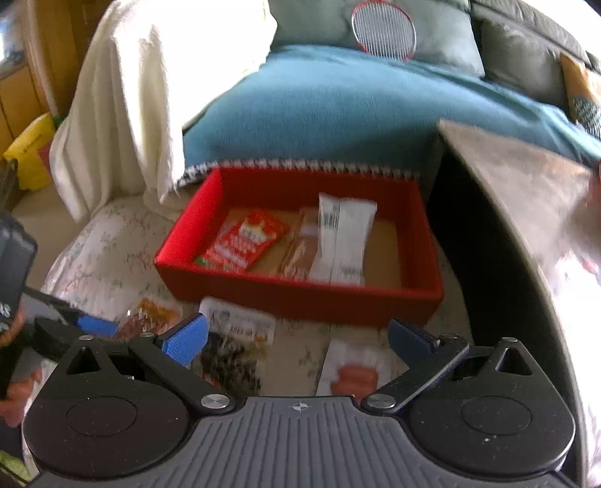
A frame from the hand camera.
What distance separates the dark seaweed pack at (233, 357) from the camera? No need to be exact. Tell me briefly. Estimated at 256mm.
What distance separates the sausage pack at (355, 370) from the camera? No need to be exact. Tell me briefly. Estimated at 248mm.
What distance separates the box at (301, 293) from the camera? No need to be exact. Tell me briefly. Estimated at 254mm.
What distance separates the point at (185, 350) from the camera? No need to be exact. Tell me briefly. Estimated at 101mm.
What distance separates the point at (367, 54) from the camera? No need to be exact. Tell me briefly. Estimated at 601mm.
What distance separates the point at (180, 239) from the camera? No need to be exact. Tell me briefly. Estimated at 302mm.
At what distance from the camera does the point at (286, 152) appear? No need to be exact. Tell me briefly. It's about 360mm away.
